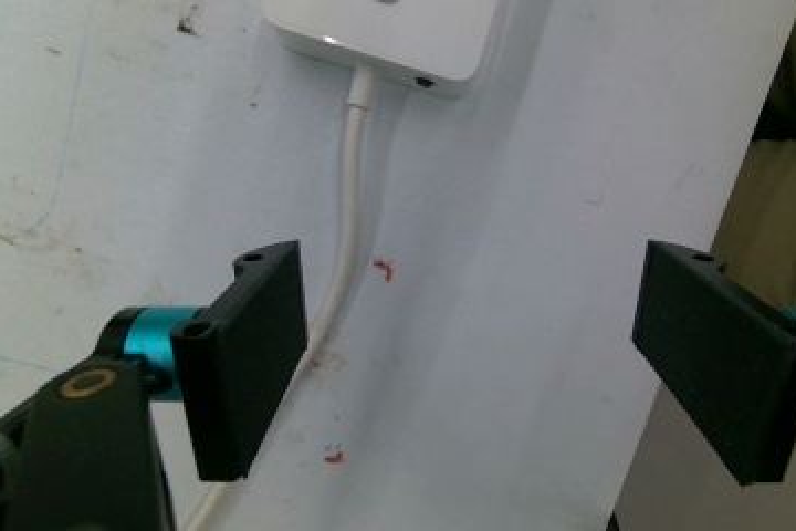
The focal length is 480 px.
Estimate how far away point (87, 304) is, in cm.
22.0
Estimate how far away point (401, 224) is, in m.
0.22
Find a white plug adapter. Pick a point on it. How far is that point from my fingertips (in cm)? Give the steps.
Where the fingertips would meet: at (472, 274), depth ≈ 11.2 cm
White plug adapter: at (421, 38), depth ≈ 18.2 cm
Forward = object depth - fingertip depth = 18.2 - 11.2 = 7.0 cm
Right of the fingertips ≈ -1.3 cm
Down from the fingertips ≈ -8.8 cm
Distance = √(forward² + right² + down²) = √(7.0² + (-1.3)² + (-8.8)²) = 11.3 cm
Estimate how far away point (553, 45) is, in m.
0.21
